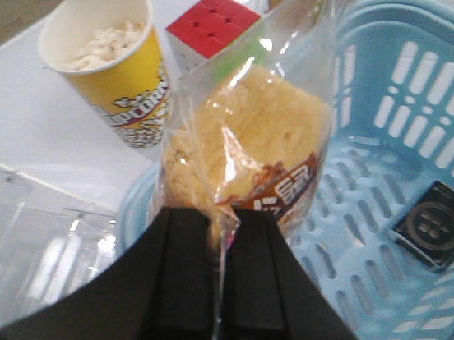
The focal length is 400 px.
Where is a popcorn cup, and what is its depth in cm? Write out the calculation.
Location: (127, 90)
Edges: (85, 97), (153, 27)
Size in the image = √((153 - 85)² + (97 - 27)²) = 98 px
Physical size ≈ 10.2 cm
Depth = focal length · physical size / size in the image = 400 · 10.2 / 98 = 41.6 cm
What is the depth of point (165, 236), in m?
0.099
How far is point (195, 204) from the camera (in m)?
0.115
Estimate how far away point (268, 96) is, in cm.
14.6
